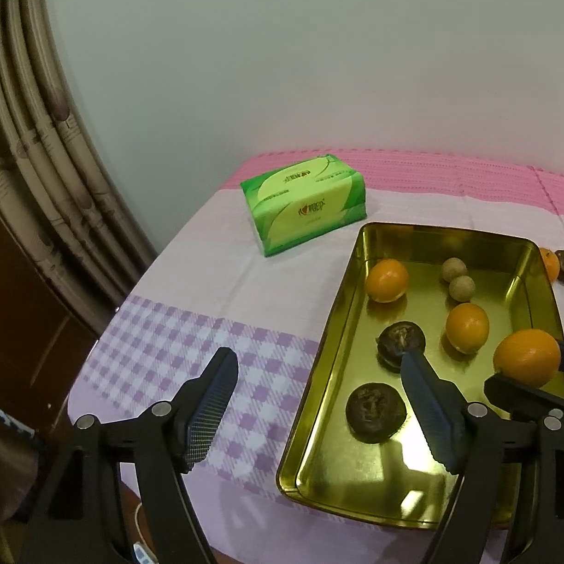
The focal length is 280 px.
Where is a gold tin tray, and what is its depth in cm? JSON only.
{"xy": [392, 481], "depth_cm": 15.1}
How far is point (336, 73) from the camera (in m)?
0.393
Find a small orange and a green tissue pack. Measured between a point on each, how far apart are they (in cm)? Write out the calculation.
Small orange: pixel (387, 282), depth: about 23.4 cm
Green tissue pack: pixel (302, 201), depth: about 29.5 cm
Offset across the image: about 11.3 cm
Depth offset = 29.5 - 23.4 = 6.1 cm
Distance = sqrt(offset across the image^2 + depth offset^2) = sqrt(11.3^2 + 6.1^2) = 12.8 cm
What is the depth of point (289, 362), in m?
0.229
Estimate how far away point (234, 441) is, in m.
0.189
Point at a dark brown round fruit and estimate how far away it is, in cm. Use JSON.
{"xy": [374, 407], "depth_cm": 16.8}
